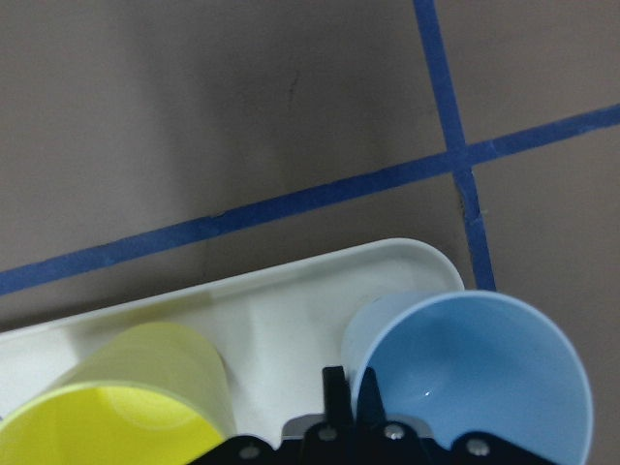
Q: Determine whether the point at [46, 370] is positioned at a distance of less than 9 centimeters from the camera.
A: No.
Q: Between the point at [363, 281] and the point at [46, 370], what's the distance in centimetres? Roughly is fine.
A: 15 centimeters.
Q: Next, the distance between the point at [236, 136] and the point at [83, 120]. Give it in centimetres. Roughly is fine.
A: 7 centimeters.
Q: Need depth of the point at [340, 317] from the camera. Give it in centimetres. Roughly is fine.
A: 22 centimeters.
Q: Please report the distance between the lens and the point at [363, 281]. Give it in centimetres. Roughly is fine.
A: 22 centimeters.
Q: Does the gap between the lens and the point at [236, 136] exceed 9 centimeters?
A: Yes.
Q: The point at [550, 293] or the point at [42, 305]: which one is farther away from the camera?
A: The point at [550, 293].
